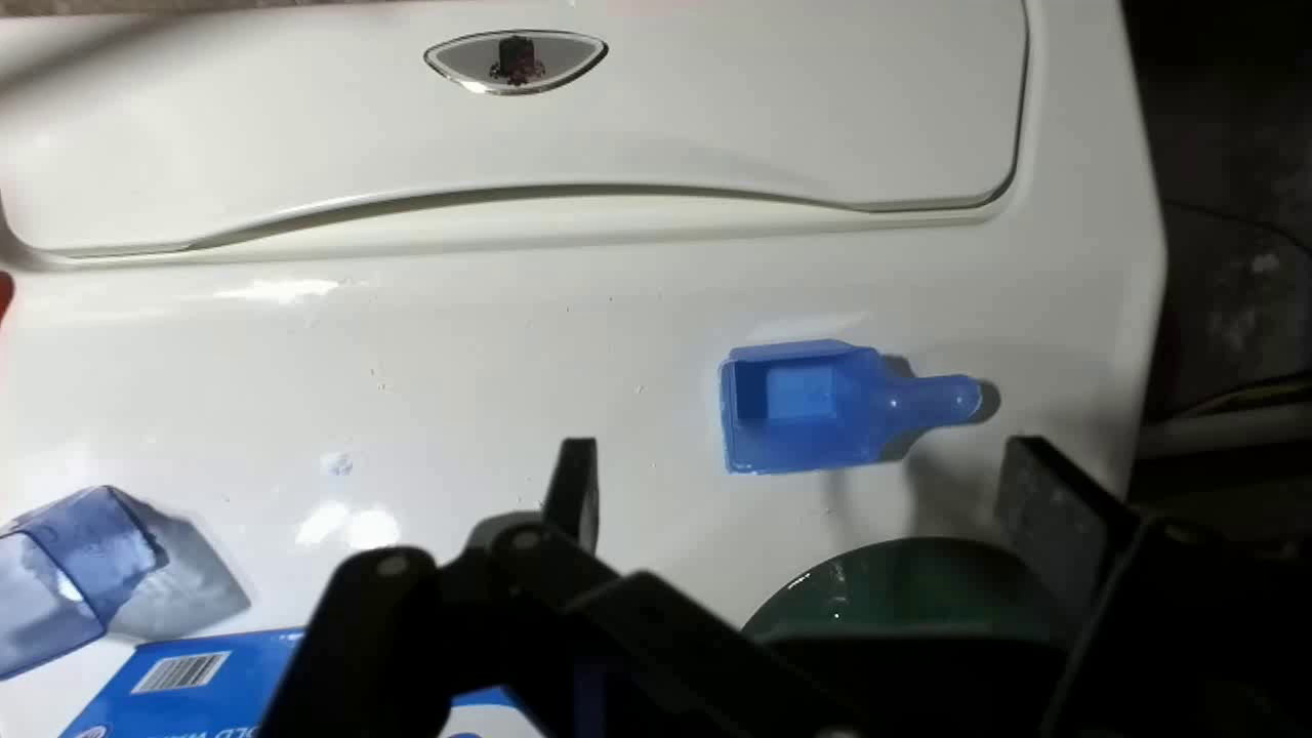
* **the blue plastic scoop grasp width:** 61 millimetres.
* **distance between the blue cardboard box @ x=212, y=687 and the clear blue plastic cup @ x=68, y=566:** 96 millimetres.
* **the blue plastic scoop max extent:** 138 millimetres.
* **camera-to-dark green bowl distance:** 437 millimetres.
